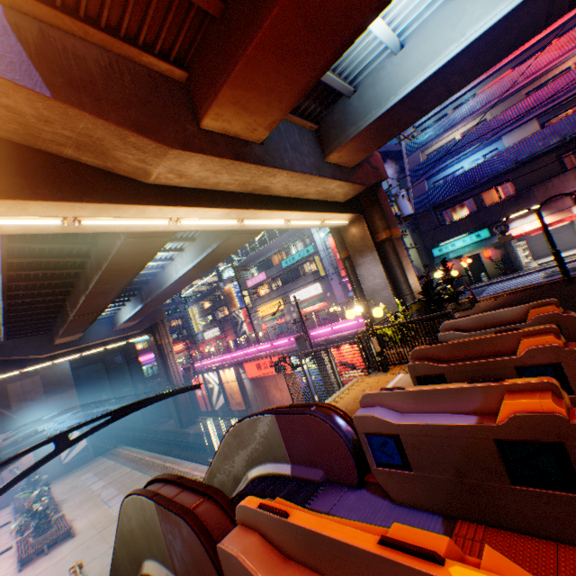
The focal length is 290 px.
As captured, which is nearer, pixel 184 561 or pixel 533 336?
pixel 184 561

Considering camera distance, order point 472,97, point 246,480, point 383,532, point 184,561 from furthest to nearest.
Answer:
point 472,97, point 246,480, point 184,561, point 383,532

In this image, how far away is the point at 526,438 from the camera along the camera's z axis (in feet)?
7.69

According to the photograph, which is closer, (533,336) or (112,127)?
(533,336)

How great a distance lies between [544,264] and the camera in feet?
68.6

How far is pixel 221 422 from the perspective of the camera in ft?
50.1

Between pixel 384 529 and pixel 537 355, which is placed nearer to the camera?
pixel 384 529

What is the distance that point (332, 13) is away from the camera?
5574mm

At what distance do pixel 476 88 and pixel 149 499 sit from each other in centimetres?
3657

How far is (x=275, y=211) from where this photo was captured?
1052cm

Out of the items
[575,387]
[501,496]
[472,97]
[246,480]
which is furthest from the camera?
[472,97]

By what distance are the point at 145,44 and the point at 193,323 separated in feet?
192

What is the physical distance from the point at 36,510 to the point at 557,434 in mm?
27276

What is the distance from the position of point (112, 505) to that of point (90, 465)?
16.9 meters

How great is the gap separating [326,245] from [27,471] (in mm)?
30402

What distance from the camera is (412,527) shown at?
1504 mm

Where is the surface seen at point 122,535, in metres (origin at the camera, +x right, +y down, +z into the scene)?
(-2.74, 4.12, 4.78)

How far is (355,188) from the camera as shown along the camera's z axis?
1291cm

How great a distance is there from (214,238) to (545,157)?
23359mm

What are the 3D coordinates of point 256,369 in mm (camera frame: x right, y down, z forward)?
(-3085, 7866, 27812)

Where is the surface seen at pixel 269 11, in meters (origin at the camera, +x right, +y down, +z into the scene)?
(-0.34, -5.08, 5.29)

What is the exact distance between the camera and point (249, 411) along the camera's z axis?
30.0 meters

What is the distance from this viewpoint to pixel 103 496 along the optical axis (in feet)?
76.1
